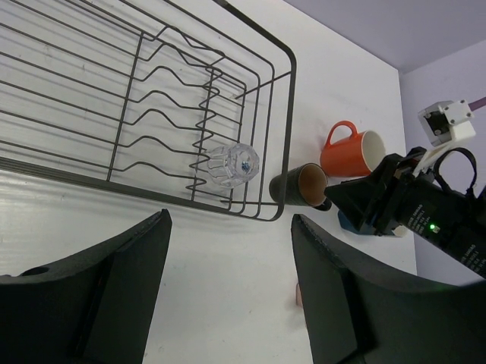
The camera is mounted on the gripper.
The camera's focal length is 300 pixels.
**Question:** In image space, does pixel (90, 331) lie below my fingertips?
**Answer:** Yes.

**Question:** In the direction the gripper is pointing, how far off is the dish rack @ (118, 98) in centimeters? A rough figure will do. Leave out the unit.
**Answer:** 24

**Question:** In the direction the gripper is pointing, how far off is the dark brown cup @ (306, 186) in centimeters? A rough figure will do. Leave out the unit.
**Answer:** 22

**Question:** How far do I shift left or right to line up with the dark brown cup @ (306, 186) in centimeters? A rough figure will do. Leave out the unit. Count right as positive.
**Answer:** +11

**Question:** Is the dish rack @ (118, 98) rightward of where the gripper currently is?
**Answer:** No.

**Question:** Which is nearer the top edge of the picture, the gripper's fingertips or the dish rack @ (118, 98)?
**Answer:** The dish rack @ (118, 98).

